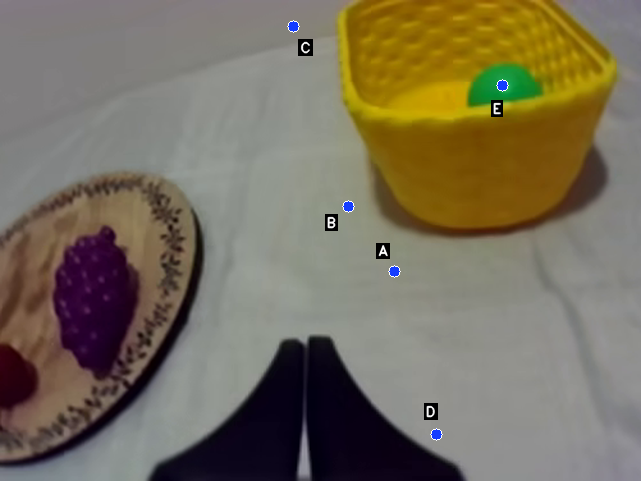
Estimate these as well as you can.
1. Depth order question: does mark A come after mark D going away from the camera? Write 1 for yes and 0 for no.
1
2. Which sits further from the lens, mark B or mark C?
mark C
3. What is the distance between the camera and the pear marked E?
36.5cm
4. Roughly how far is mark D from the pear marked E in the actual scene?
27.0cm
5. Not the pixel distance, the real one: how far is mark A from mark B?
7.9cm
